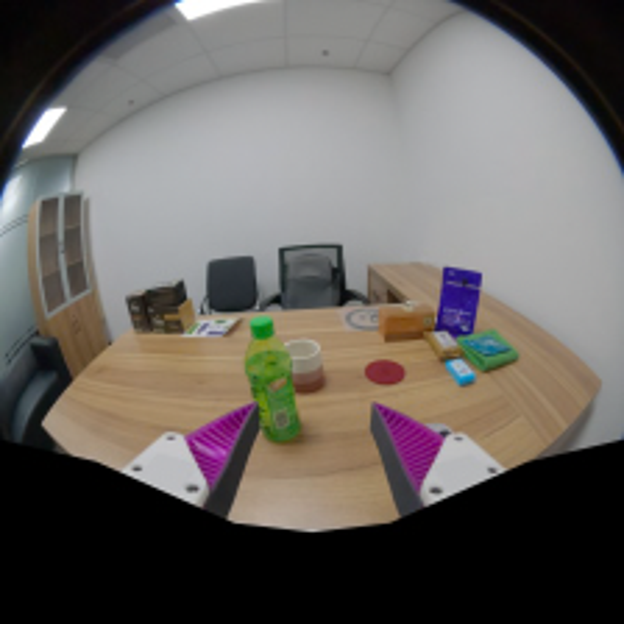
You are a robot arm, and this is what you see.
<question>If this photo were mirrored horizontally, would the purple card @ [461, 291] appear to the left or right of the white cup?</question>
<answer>left</answer>
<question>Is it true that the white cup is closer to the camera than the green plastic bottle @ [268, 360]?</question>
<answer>no</answer>
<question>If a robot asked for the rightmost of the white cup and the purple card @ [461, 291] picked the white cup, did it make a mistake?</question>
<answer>yes</answer>
